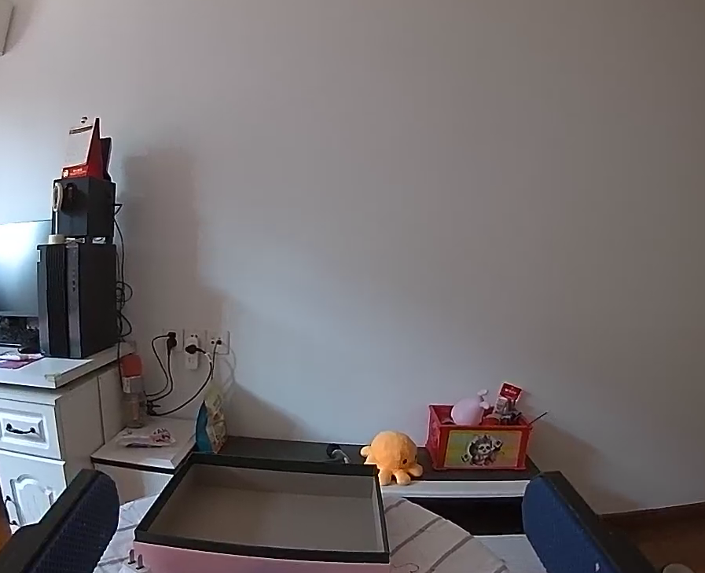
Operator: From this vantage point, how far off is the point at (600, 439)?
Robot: 170.5 centimeters
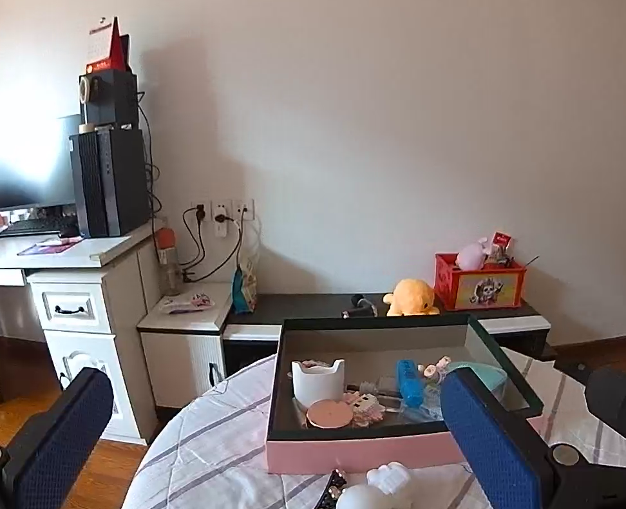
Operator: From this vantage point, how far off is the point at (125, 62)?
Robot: 121.8 centimeters
